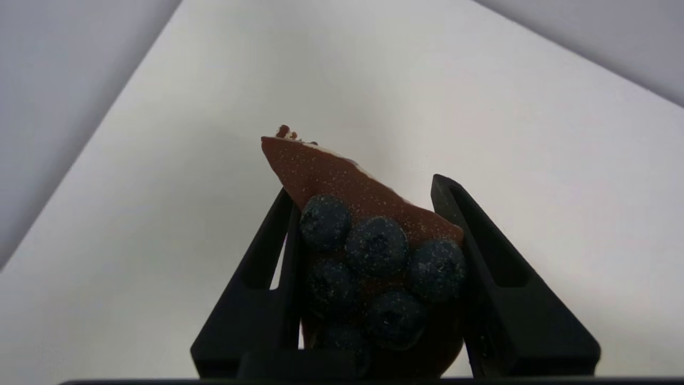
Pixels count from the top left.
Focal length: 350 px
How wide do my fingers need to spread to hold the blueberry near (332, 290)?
roughly 1.5 centimetres

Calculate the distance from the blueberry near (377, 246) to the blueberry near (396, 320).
roughly 2.0 centimetres

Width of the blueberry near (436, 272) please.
roughly 1.6 centimetres

